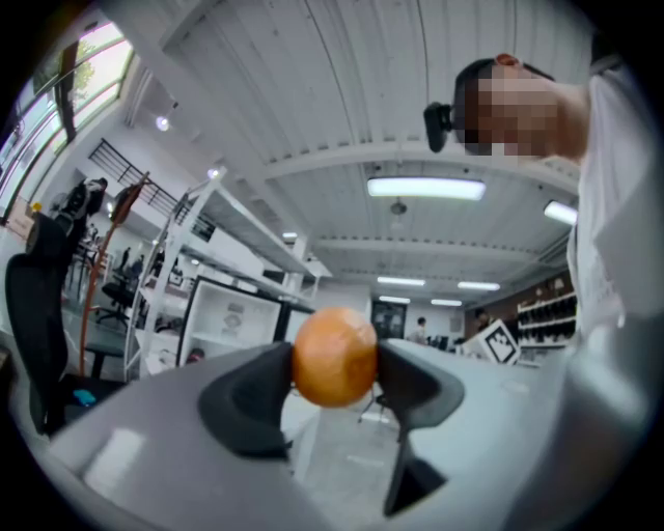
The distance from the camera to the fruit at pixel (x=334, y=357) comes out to 0.10 m.
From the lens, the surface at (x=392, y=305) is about 5.86 m away.
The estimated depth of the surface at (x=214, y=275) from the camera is 3.68 m.
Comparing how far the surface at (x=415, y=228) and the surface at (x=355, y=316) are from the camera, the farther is the surface at (x=415, y=228).
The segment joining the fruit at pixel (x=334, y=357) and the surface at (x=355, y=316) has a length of 0.03 m.
